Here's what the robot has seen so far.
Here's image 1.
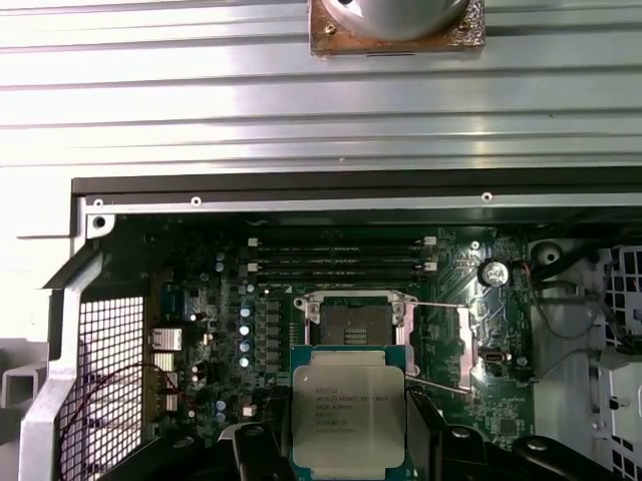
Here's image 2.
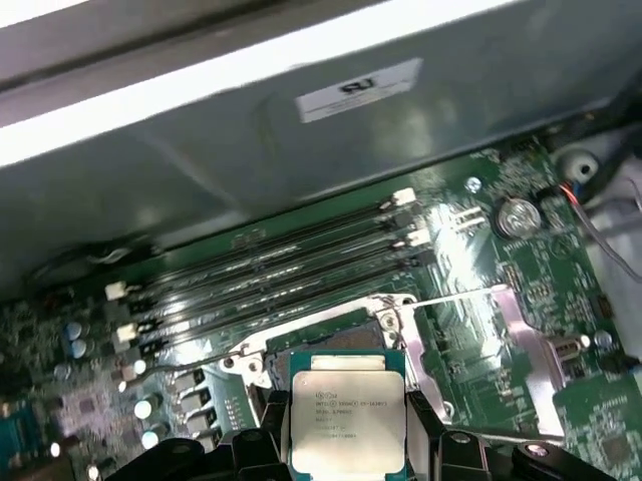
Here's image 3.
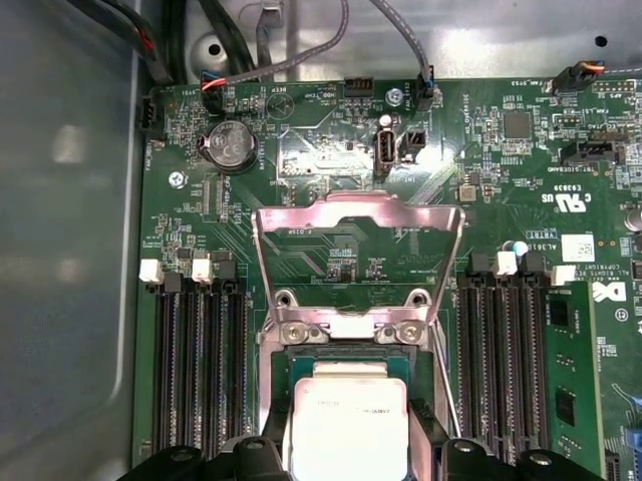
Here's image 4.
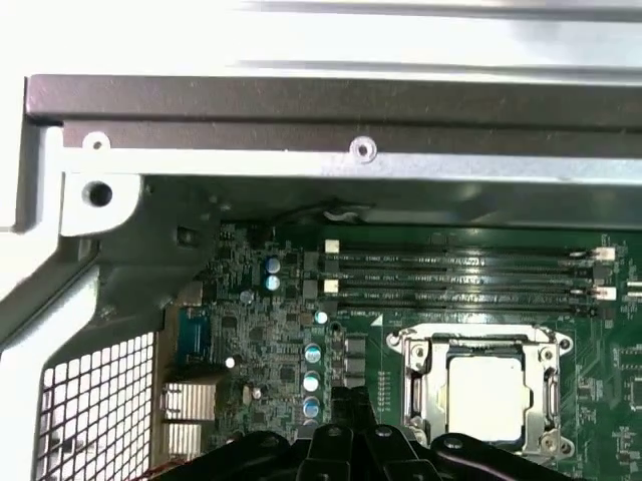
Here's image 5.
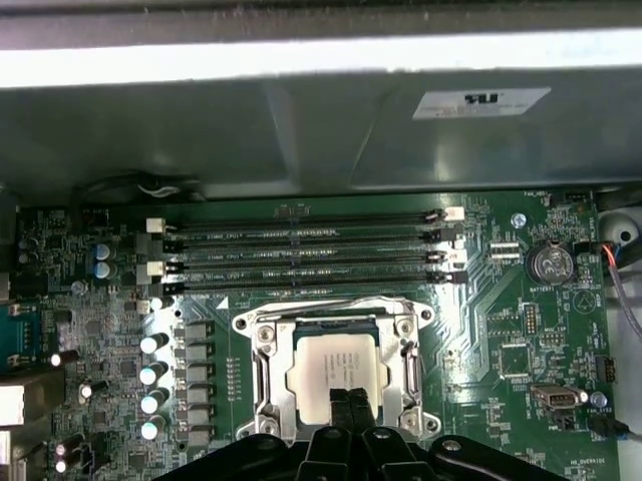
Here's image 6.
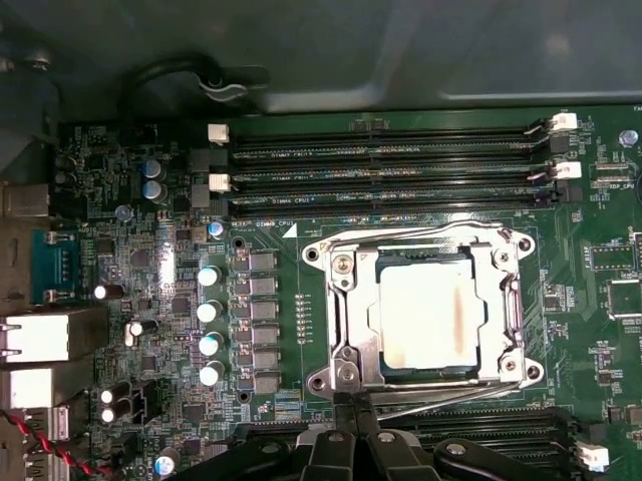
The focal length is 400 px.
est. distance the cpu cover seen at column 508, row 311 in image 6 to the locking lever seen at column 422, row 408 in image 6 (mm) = 55
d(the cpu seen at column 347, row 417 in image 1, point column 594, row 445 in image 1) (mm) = 296
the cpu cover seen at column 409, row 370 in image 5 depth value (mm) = 195
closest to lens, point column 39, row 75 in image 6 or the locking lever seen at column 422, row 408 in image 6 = point column 39, row 75 in image 6
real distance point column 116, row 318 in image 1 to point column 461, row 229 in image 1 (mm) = 272
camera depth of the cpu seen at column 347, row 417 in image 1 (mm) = 149
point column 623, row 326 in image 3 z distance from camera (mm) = 160
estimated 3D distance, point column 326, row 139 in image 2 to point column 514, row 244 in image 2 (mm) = 128
